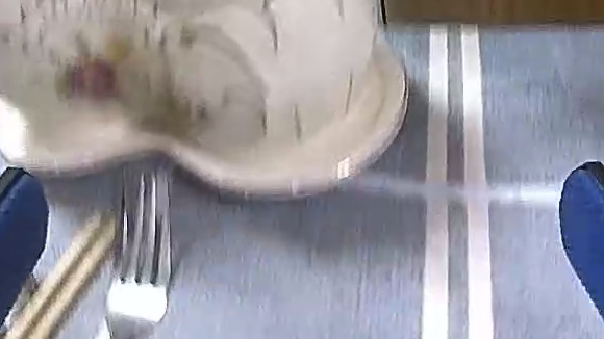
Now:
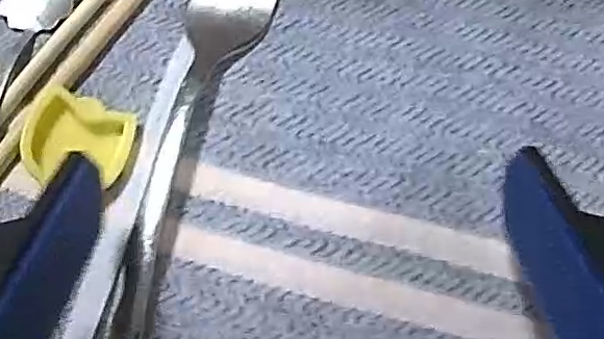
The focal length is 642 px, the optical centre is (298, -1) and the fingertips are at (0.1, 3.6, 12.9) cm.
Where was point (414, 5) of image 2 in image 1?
[265, 288]
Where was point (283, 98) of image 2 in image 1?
out of view
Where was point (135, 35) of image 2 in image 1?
[74, 319]
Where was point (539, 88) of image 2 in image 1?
out of view
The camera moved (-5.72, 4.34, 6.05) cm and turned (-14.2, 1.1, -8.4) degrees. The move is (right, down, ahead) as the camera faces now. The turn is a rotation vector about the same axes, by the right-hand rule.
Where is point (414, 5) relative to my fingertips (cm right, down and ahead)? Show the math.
In image 1: (265, 288)
Lens distortion: significant, but it mostly cancels in the depth
Without the rotation = (265, 288) rotated by (14.2, -1.1, 8.4) degrees = (228, 105)
Shift in x = 228 − 414 = -186 px
Pixels from centre = 228 − 298 = -70 px
Depth = (focal length × move right − pixels from centre × move ahead) ÷ shift = (642 × (-5.72) − (-70) × 6.05) ÷ (-186) = (-3672.24 − (-423.5)) ÷ (-186) = -3248.74 ÷ (-186) = 17.5 cm
Right of the camera = (x − centre x) × depth ÷ focal length = (414 − 298) × 17.5 ÷ 642 = 3.2 cm
Down from the camera = (y − centre y) × depth ÷ focal length = (5 − (-1)) × 17.5 ÷ 642 = 0.2 cm
From the fingertips = (right, down, depth) − fingertips = (3.2, 0.2, 17.5) − (0.1, 3.6, 12.9) = (3.1, -3.4, 4.6) cm
Between the fingers? no
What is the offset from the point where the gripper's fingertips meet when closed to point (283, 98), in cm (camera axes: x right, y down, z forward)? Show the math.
In image 1: out of view, so can't triangulate
Depth ≈ 15.1 cm
Right of the camera = (x − centre x) × depth ÷ focal length = (283 − 298) × 15.1 ÷ 642 = -0.4 cm
Down from the camera = (y − centre y) × depth ÷ focal length = (98 − (-1)) × 15.1 ÷ 642 = 2.3 cm
From the fingertips = (right, down, depth) − fingertips = (-0.4, 2.3, 15.1) − (0.1, 3.6, 12.9) = (-0.5, -1.3, 2.2) cm
Between the fingers? no
